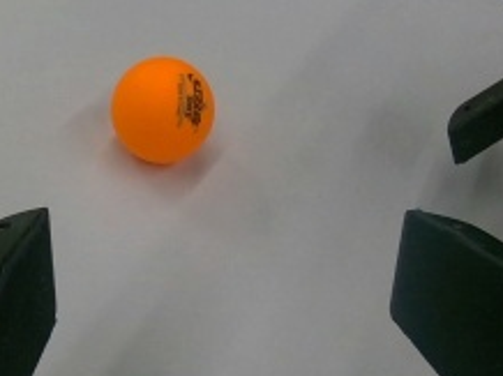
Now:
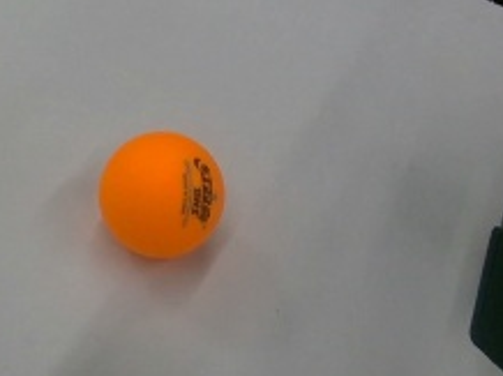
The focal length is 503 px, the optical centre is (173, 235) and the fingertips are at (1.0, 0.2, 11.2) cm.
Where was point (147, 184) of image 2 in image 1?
[149, 97]
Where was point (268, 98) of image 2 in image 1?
[260, 53]
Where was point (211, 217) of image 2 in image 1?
[201, 123]
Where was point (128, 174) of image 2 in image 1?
[133, 90]
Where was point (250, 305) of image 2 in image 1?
[237, 206]
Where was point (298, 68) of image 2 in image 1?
[289, 31]
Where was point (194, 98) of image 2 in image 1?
[194, 51]
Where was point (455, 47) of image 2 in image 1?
[434, 19]
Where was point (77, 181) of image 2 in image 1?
[92, 108]
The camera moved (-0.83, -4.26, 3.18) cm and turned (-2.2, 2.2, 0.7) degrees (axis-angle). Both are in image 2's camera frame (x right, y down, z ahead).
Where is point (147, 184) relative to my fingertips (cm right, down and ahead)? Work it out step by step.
Match in image 1: (149, 97)
Lens distortion: small
Corrected for the turn = (149, 97) rotated by (2.2, -2.2, -0.7) degrees = (127, 76)
Disparity in y = 76 − 184 = -108 px
Pixels from centre = 76 − 235 = -159 px
Depth = (focal length × move down − pixels from centre × move ahead) / disparity = (503 × (-4.26) − (-159) × 3.18) / (-108) = (-2142.78 − (-505.62)) / (-108) = -1637.16 / (-108) = 15.2 cm
Right of the camera = (x − centre x) × depth / focal length = (147 − 173) × 15.2 / 503 = -0.8 cm
Down from the camera = (y − centre y) × depth / focal length = (184 − 235) × 15.2 / 503 = -1.5 cm
Offset = (right, down, depth) − fingertips = (-0.8, -1.5, 15.2) − (1.0, 0.2, 11.2) = (-1.8, -1.7, 4.0) cm
If I closed now, would that point be between the fingertips? no
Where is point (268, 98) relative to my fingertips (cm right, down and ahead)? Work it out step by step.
Match in image 1: (260, 53)
Lens distortion: small
Corrected for the turn = (260, 53) rotated by (2.2, -2.2, -0.7) degrees = (239, 31)
Disparity in y = 31 − 98 = -67 px
Pixels from centre = 31 − 235 = -204 px
Depth = (focal length × move down − pixels from centre × move ahead) / disparity = (503 × (-4.26) − (-204) × 3.18) / (-67) = (-2142.78 − (-648.72)) / (-67) = -1494.06 / (-67) = 22.3 cm
Right of the camera = (x − centre x) × depth / focal length = (268 − 173) × 22.3 / 503 = 4.2 cm
Down from the camera = (y − centre y) × depth / focal length = (98 − 235) × 22.3 / 503 = -6.1 cm
Offset = (right, down, depth) − fingertips = (4.2, -6.1, 22.3) − (1.0, 0.2, 11.2) = (3.2, -6.3, 11.1) cm
If I closed now, would that point be between the fingertips? no
